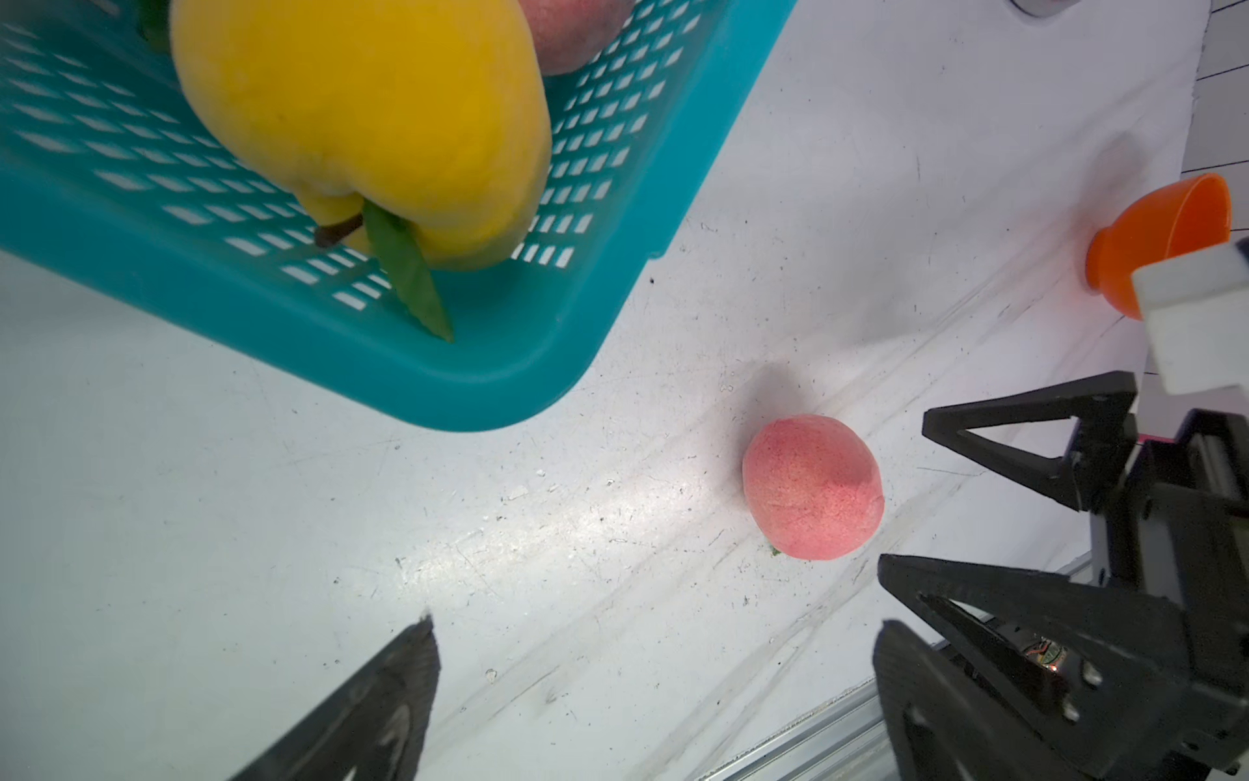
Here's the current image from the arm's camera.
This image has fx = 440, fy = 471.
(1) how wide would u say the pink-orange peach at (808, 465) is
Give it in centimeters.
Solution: That'd be about 6.9 cm.
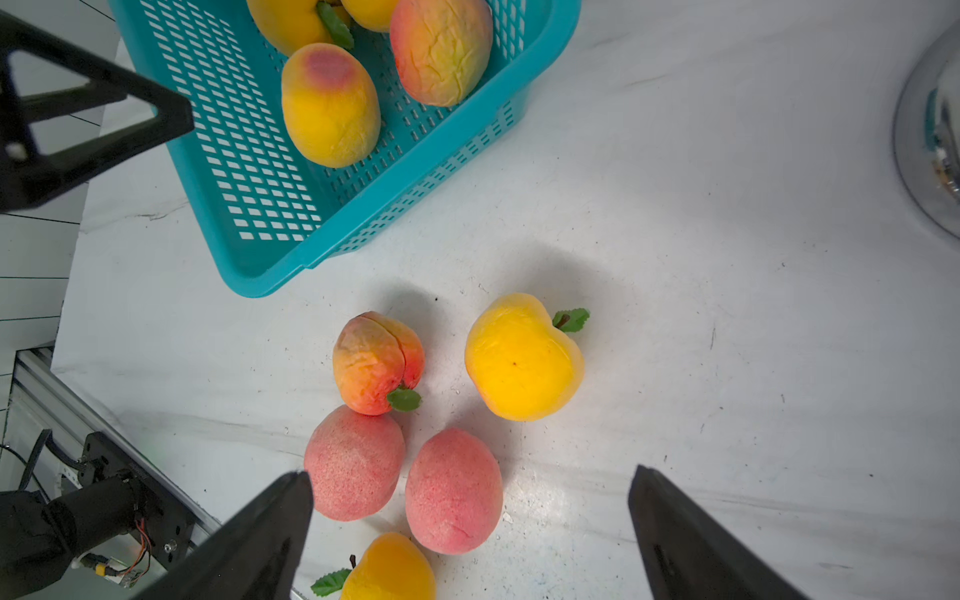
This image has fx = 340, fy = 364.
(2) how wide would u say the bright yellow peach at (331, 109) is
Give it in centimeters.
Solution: That'd be about 7.0 cm.
